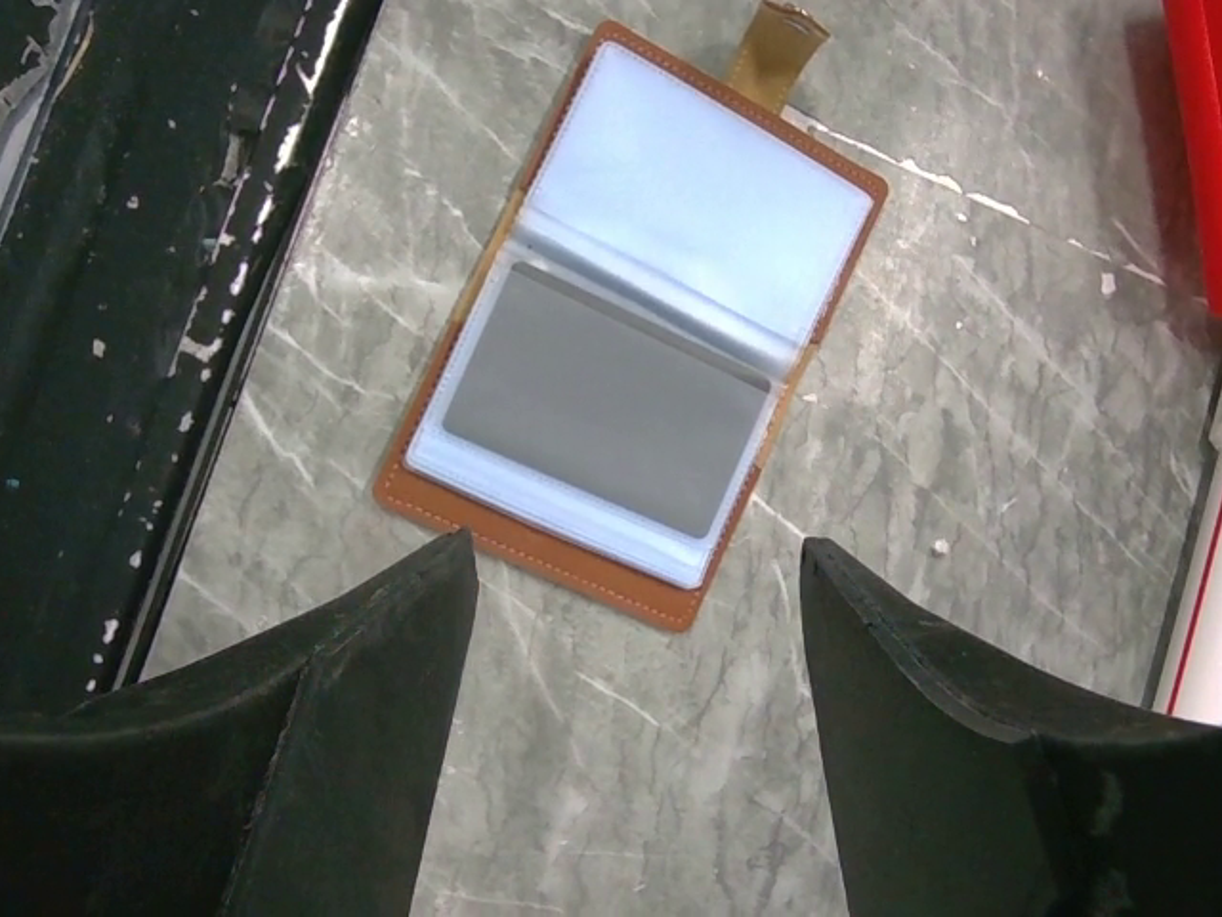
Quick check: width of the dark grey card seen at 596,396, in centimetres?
5.5 cm
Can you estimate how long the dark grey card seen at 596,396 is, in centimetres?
8.7 cm
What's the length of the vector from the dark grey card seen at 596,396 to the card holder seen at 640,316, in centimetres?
2.8 cm
